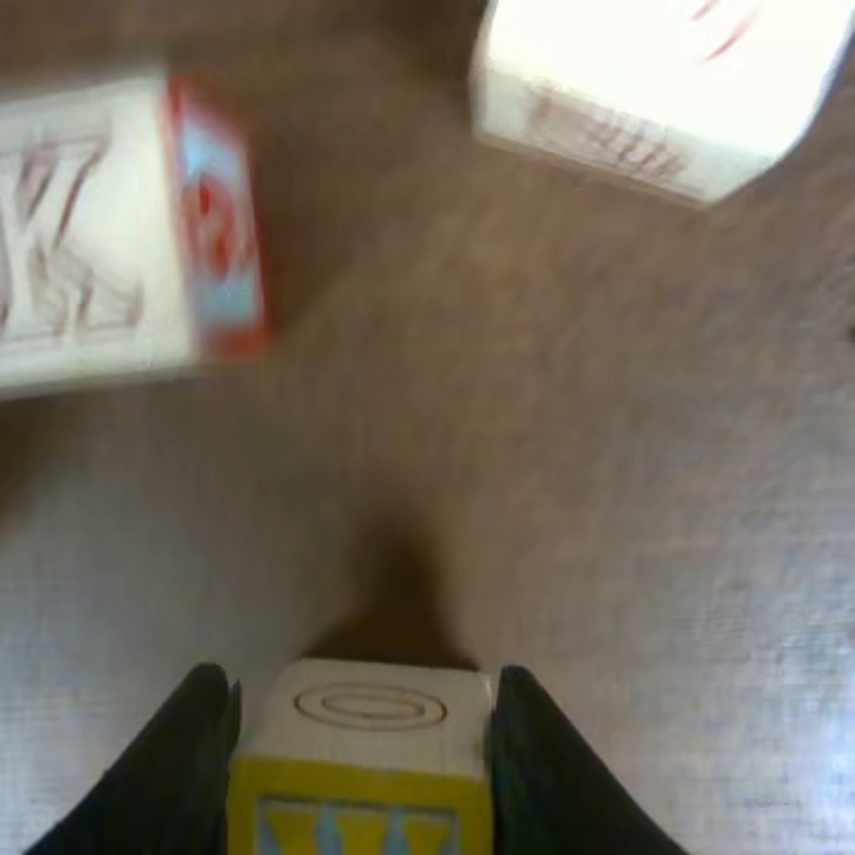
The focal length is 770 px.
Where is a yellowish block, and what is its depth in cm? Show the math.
Location: (359, 773)
Edges: (236, 757), (483, 757)
Size in the image = 483 - 236 = 247 px
Actual size ~ 2.6 cm
Distance from the camera = focal length * actual size / size in the image = 770 * 2.6 / 247 = 8.1 cm
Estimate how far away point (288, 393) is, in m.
0.113
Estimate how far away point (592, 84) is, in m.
0.077
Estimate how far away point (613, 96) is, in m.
0.077
